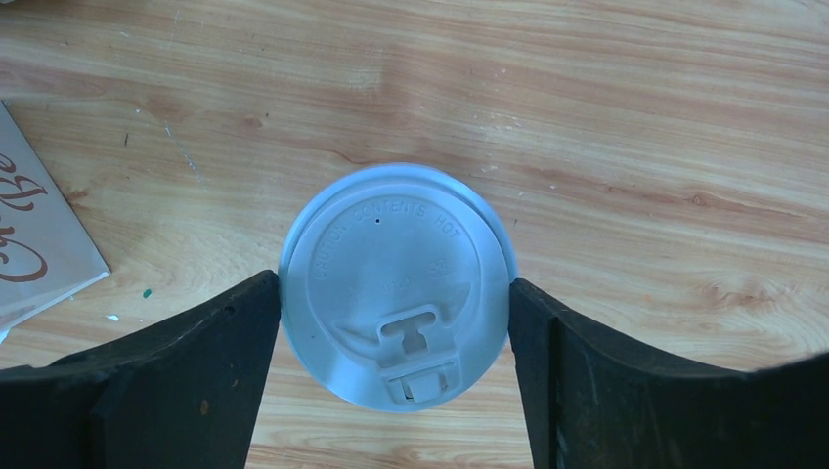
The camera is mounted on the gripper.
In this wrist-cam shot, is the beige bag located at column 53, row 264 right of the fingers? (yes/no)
no
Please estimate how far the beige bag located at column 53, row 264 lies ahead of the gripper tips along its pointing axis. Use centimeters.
Around 3.5 centimeters to go.
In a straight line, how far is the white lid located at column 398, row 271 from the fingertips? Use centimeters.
About 0.8 centimeters.
